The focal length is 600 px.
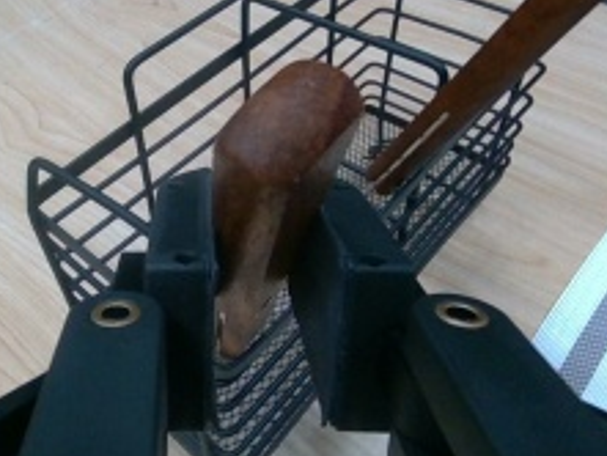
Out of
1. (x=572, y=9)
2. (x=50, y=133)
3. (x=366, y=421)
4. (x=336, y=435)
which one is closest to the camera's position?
(x=366, y=421)

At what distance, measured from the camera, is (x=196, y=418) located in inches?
3.18

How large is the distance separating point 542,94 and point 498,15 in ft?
0.314

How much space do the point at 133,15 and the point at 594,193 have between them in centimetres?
34.7

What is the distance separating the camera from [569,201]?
0.348 m

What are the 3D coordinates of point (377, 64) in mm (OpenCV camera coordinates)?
(46, -105, 390)

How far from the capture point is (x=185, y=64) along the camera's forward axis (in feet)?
1.374

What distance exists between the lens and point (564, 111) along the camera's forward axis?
397 mm

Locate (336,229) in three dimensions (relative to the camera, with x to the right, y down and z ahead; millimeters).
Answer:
(4, 0, 85)

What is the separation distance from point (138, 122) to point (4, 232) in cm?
17.5

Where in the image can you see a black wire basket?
(190, 124)

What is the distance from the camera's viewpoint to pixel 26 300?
0.949ft

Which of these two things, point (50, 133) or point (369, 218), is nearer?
point (369, 218)

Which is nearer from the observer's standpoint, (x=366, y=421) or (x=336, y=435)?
(x=366, y=421)

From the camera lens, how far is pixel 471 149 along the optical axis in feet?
1.036

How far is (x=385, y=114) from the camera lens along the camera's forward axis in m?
0.366

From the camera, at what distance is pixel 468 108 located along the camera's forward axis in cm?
14.6

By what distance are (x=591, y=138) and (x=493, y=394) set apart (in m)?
0.357
